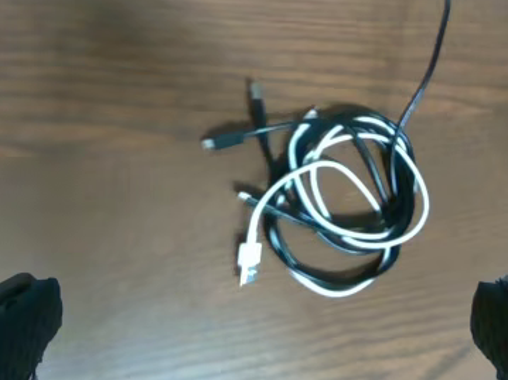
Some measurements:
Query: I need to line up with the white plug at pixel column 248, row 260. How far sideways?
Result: Centering the tool tip on the white plug at pixel column 248, row 260 calls for a sideways translation of 1.3 centimeters to the left.
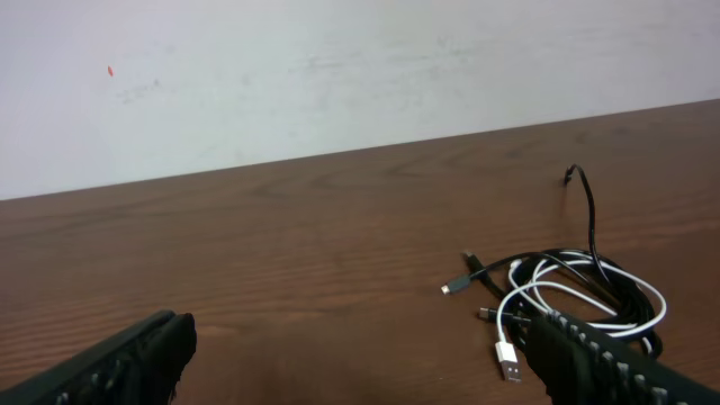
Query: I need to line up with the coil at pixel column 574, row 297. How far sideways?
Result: Centering the tool tip on the coil at pixel column 574, row 297 calls for a sideways translation of 18.5 centimeters to the right.
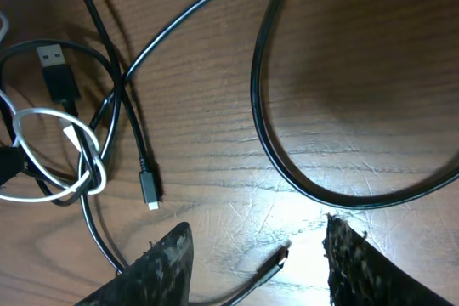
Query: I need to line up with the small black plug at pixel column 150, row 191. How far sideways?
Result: Centering the tool tip on the small black plug at pixel column 150, row 191 calls for a sideways translation of 6.7 centimeters to the left.
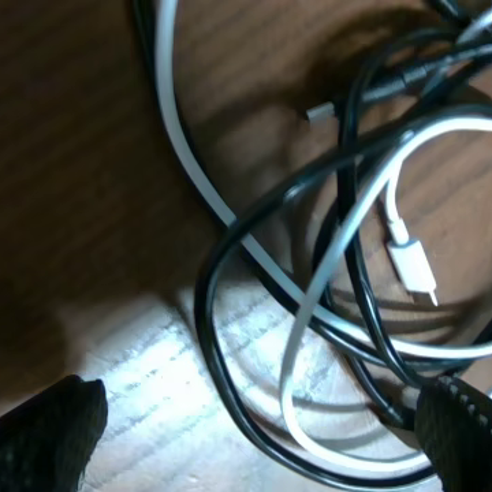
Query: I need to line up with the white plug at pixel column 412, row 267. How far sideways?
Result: Centering the tool tip on the white plug at pixel column 412, row 267 calls for a sideways translation of 4.6 centimeters to the right.
